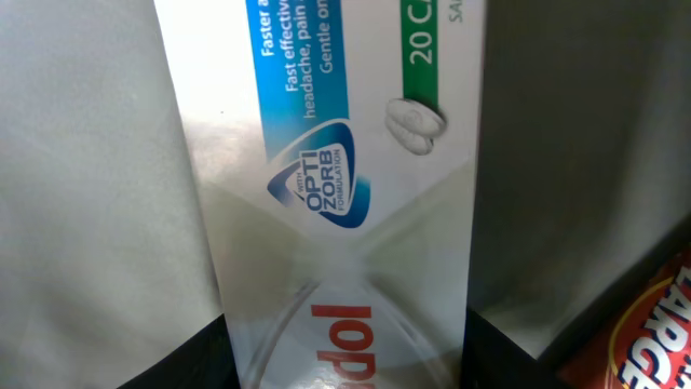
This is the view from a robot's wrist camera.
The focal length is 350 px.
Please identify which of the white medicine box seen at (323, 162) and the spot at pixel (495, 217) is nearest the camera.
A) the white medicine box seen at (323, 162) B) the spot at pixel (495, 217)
A
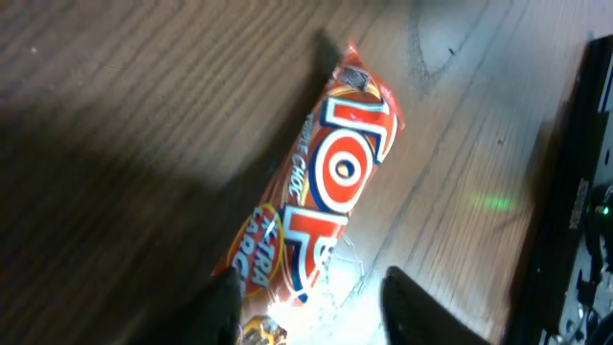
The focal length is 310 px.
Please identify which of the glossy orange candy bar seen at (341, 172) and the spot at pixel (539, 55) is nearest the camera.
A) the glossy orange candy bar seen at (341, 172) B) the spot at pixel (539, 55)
A
